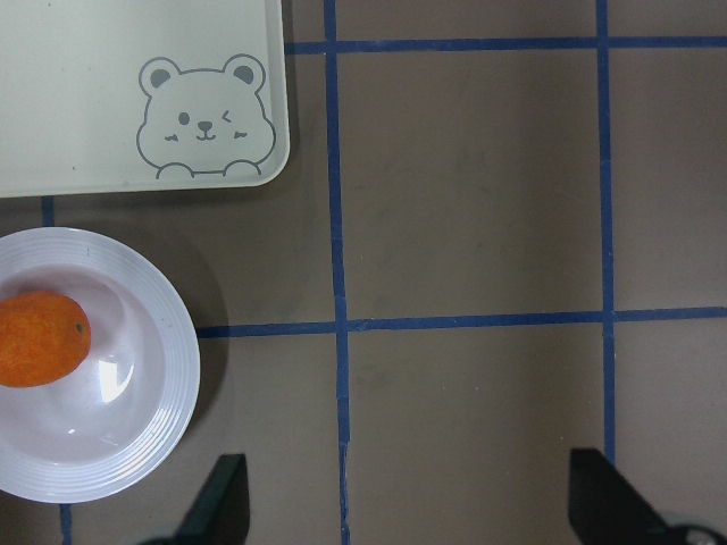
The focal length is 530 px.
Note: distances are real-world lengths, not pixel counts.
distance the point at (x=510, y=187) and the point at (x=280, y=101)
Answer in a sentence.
I get 21.1 centimetres.
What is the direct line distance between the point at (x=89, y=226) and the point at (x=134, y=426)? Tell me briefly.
Close to 17.3 centimetres.
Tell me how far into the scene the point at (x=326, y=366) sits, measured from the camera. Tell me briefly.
Roughly 46.2 centimetres.
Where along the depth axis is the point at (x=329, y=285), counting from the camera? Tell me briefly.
About 45.8 centimetres.
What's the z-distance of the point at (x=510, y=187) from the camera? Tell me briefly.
Estimated at 45.9 centimetres.
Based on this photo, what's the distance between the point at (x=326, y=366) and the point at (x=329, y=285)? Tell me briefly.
About 7.1 centimetres.
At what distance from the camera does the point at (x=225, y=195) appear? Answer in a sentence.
Its depth is about 45.1 centimetres.
